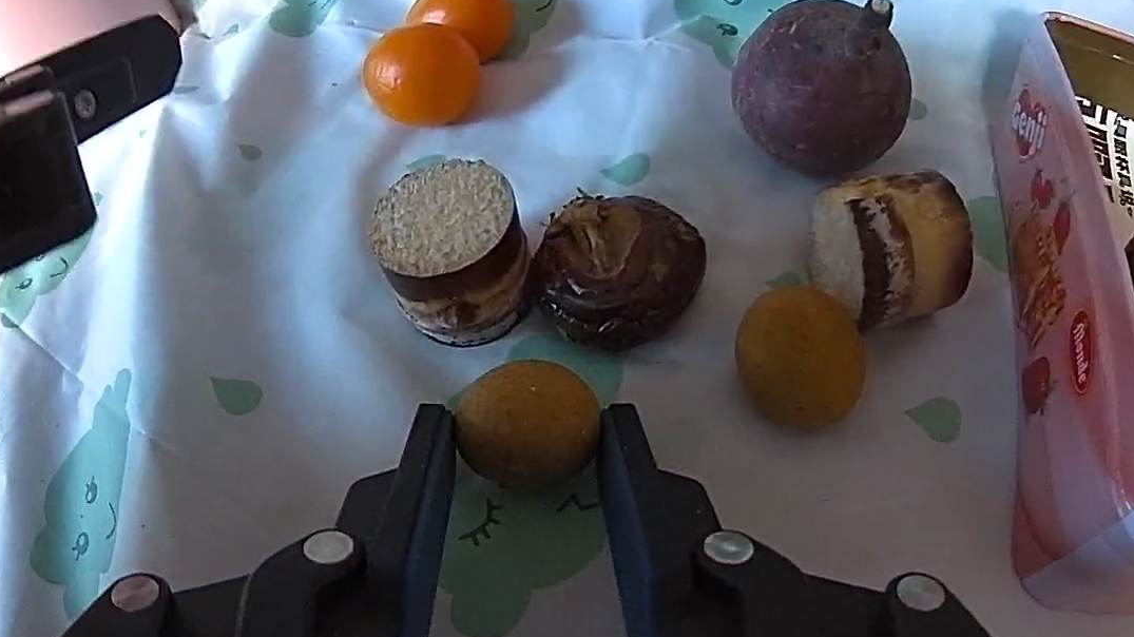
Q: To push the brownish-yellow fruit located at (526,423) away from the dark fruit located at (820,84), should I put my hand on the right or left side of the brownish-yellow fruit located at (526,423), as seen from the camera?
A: Right
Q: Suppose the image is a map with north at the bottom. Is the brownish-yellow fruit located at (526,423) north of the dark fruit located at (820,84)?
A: Yes
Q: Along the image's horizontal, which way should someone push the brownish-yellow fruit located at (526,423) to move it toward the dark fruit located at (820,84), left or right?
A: Right
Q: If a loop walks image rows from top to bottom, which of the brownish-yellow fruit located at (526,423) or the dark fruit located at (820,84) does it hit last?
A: The brownish-yellow fruit
